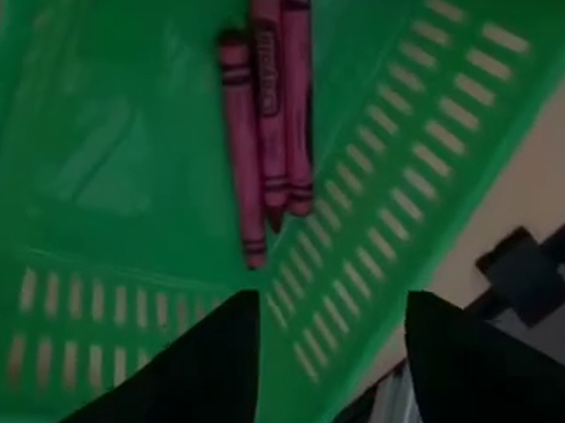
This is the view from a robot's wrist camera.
[request] how far from the green basket at (160, 200) are the gripper tips right now
(in centimetres)
[reply] Approx. 9.2 cm
